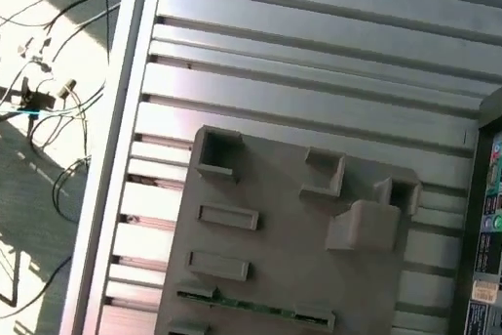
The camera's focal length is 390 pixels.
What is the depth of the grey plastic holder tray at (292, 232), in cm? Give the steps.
Actual size ≈ 21.5 cm
Edge pixels: (175, 233), (399, 278)
Size in the image = √((399 − 175)² + (278 − 233)²) = 228 px
Distance from the camera = focal length × actual size / size in the image = 390 × 21.5 / 228 = 36.8 cm
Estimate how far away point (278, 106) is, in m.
0.375
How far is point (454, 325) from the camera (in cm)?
35.7
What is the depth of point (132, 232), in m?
0.368
